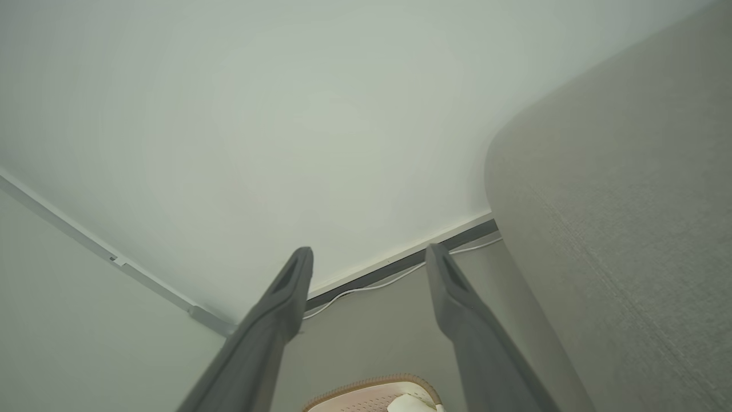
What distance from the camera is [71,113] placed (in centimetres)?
58.1

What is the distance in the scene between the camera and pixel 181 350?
0.866m

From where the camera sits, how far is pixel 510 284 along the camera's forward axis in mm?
643

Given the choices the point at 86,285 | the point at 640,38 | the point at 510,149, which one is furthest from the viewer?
the point at 86,285

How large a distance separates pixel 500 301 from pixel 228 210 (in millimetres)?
703

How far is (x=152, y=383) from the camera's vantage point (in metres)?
0.761

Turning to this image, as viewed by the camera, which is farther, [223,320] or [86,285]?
[223,320]

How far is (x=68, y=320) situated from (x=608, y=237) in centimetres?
104.7

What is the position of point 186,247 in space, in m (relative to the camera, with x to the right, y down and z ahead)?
(-0.524, 0.059, 0.817)

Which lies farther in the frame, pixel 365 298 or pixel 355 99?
pixel 365 298

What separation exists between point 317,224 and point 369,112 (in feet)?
1.061

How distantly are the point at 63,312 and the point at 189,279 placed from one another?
0.301 metres

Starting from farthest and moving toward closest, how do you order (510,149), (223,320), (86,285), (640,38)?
(223,320)
(86,285)
(640,38)
(510,149)

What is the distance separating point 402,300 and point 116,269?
2.731 feet

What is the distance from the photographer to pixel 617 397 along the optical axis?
204mm

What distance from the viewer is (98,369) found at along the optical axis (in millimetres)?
669

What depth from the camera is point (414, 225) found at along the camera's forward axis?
769 mm

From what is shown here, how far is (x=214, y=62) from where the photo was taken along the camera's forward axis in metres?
0.526

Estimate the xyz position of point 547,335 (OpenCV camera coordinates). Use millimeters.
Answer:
(343, 203, 523)

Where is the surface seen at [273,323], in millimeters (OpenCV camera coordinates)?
(-26, 26, 77)

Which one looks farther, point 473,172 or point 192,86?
point 473,172

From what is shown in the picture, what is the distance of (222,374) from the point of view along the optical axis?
0.201 feet

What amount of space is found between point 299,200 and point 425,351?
0.471 meters
